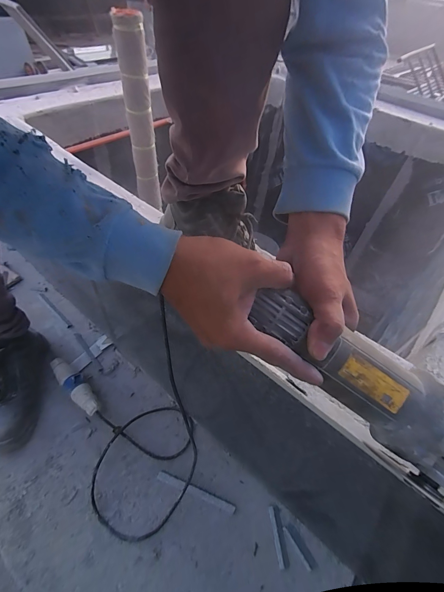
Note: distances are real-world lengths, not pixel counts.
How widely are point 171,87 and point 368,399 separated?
34.7 centimetres

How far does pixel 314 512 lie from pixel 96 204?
0.654 m

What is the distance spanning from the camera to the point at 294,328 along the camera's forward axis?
24.0cm

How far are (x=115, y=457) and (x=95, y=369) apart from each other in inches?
9.39

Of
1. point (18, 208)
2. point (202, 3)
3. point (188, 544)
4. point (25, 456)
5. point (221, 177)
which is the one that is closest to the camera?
point (18, 208)

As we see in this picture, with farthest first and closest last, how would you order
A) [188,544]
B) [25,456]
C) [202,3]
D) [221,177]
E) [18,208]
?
[25,456], [188,544], [221,177], [202,3], [18,208]

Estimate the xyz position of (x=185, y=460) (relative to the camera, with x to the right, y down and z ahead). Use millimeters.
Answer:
(-85, 382, 680)

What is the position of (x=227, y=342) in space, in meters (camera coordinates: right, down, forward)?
(0.004, 0.035, 0.225)

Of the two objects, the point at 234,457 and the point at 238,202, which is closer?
the point at 238,202

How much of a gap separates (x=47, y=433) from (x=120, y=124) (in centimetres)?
111.0

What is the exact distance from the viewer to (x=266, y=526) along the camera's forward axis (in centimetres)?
61.9

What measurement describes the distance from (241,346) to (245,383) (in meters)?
0.207

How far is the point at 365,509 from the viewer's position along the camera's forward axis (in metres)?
0.398

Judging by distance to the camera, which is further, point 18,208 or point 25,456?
point 25,456

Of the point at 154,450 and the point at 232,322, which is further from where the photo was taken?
the point at 154,450

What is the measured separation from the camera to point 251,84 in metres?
0.282

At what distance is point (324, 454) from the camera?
0.384 metres

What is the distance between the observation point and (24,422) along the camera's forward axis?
68.2 centimetres

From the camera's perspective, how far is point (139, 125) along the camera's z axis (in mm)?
792

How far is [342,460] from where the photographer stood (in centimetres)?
36.3

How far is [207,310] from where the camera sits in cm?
21.5

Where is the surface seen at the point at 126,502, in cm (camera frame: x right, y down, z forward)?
(-20.4, 44.3, 62.8)

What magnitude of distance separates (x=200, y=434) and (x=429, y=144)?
1.413 m
